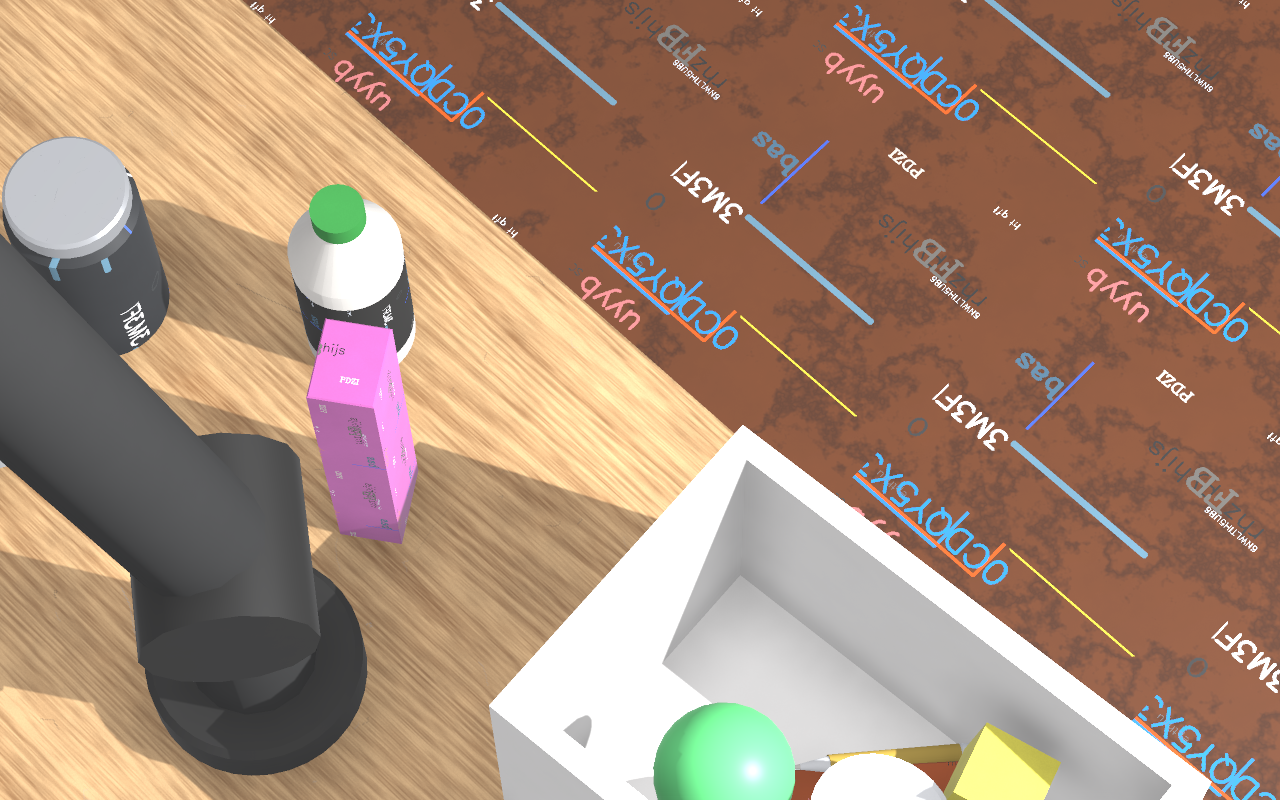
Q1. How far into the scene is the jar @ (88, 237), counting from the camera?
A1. 1.77 metres.

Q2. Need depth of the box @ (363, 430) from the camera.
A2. Depth: 1.70 metres.

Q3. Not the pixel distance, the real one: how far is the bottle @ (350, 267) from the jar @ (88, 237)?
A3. Close to 0.14 metres.

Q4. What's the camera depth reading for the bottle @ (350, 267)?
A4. That's 1.78 metres.

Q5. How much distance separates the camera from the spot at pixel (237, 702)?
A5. I'd say 1.76 metres.

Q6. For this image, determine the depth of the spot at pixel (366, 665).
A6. Looks like 1.81 metres.

